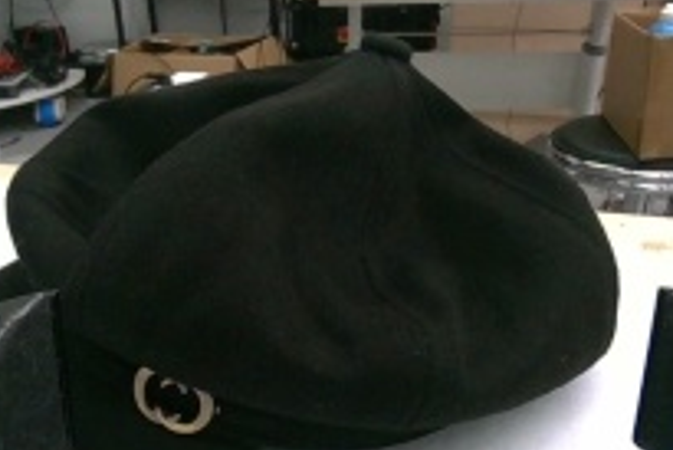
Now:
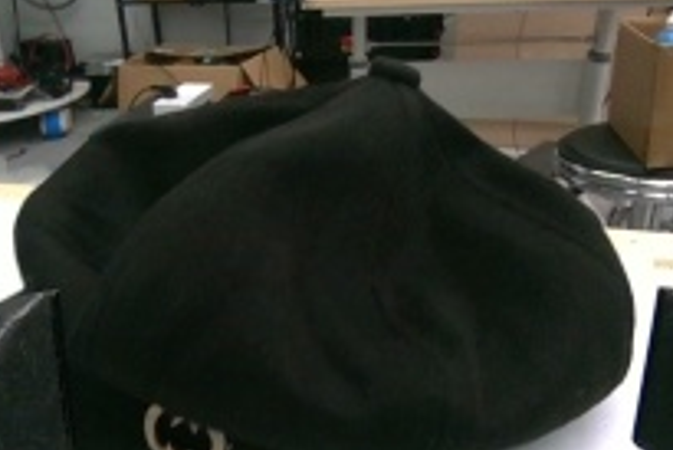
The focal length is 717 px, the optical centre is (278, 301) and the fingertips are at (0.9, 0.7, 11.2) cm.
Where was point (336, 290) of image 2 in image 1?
[324, 257]
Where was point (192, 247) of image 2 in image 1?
[181, 209]
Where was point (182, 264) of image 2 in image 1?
[171, 225]
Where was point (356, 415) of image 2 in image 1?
[342, 376]
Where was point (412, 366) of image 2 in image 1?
[398, 330]
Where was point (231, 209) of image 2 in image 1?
[221, 173]
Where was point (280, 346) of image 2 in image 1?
[268, 308]
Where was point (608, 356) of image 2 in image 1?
[592, 325]
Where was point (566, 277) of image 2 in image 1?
[551, 248]
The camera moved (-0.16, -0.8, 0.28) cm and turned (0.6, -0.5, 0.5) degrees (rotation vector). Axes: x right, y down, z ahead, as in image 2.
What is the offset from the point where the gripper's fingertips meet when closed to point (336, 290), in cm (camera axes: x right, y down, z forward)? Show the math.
In image 1: (324, 257)
Lens distortion: small
Corrected for the turn = (324, 257) rotated by (-0.6, 0.5, -0.5) degrees = (330, 264)
Parallax in y = 264 - 290 = -26 px
Pixels from centre = 264 - 301 = -37 px
Depth = (focal length * move down - pixels from centre * move ahead) / parallax = (717 * (-0.8) - (-37) * 0.28) / (-26) = (-573.6 - (-10.36)) / (-26) = -563.24 / (-26) = 21.7 cm
Right of the camera = (x - centre x) * depth / focal length = (336 - 278) * 21.7 / 717 = 1.8 cm
Down from the camera = (y - centre y) * depth / focal length = (290 - 301) * 21.7 / 717 = -0.3 cm
From the fingertips = (right, down, depth) - fingertips = (1.8, -0.3, 21.7) - (0.9, 0.7, 11.2) = (0.9, -1.0, 10.5) cm
Between the fingers? no
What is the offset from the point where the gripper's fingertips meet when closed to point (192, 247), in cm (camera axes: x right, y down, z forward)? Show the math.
In image 1: (181, 209)
Lens distortion: small
Corrected for the turn = (181, 209) rotated by (-0.6, 0.5, -0.5) degrees = (187, 218)
Parallax in y = 218 - 247 = -29 px
Pixels from centre = 218 - 301 = -83 px
Depth = (focal length * move down - pixels from centre * move ahead) / parallax = (717 * (-0.8) - (-83) * 0.28) / (-29) = (-573.6 - (-23.24)) / (-29) = -550.36 / (-29) = 19.0 cm
Right of the camera = (x - centre x) * depth / focal length = (192 - 278) * 19.0 / 717 = -2.3 cm
Down from the camera = (y - centre y) * depth / focal length = (247 - 301) * 19.0 / 717 = -1.4 cm
From the fingertips = (right, down, depth) - fingertips = (-2.3, -1.4, 19.0) - (0.9, 0.7, 11.2) = (-3.2, -2.1, 7.8) cm
Between the fingers? no
